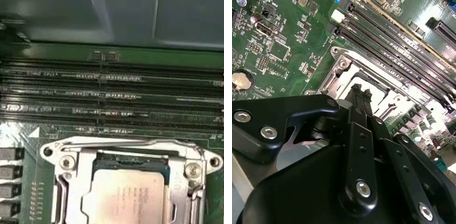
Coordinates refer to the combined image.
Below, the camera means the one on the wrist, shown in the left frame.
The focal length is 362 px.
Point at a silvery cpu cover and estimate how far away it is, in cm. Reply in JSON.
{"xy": [65, 198], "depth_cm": 19.7}
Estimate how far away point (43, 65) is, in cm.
20.6
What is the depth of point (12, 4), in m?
0.161
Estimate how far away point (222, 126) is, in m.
0.200
